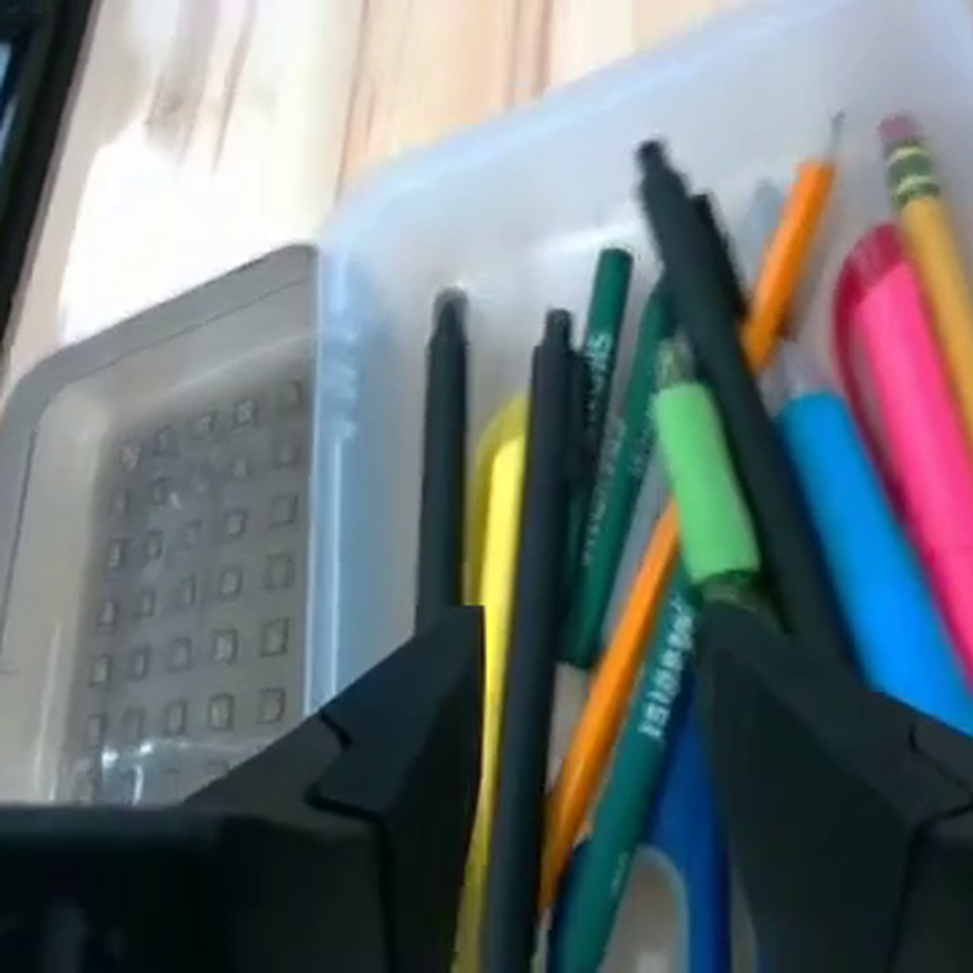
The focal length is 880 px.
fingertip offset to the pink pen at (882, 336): 2 in right, 1 in up, 2 in forward
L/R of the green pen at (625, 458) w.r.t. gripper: right
